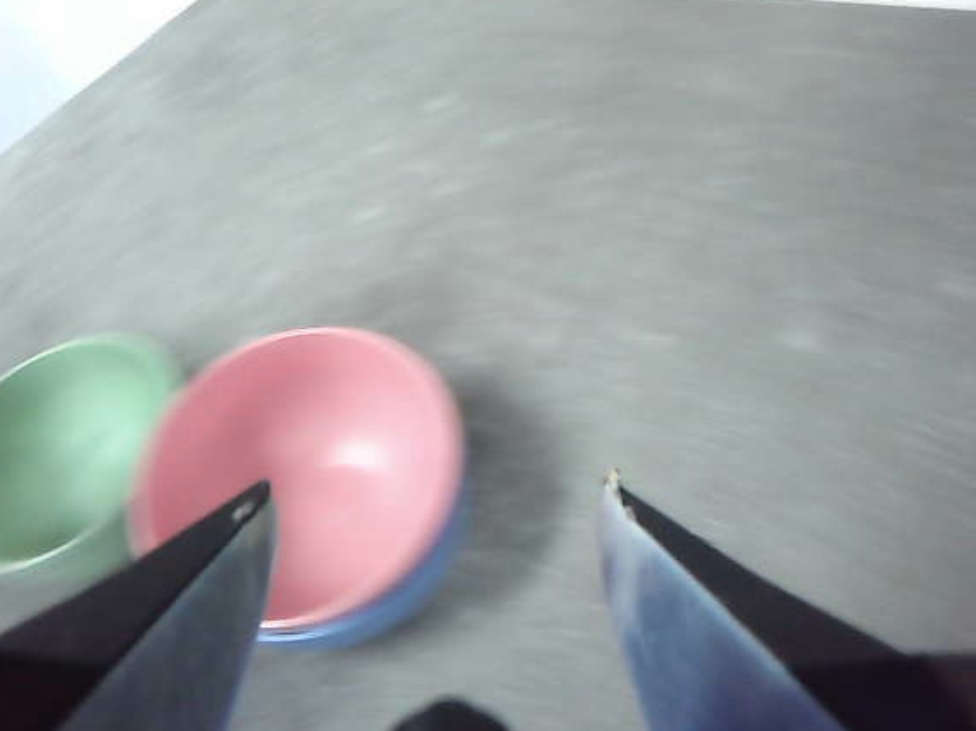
### Sideways adjustment for the red bowl at pixel x=333, y=414? Answer in cm. Round it.
Left by 6 cm.

### Give the straight-line distance between the green bowl at pixel x=28, y=487 and the tool tip. Answer in cm. Round it.
42 cm.

### I need the approach-axis distance from the fingertips to the red bowl at pixel x=333, y=414. Answer in cm. Round it.
28 cm.

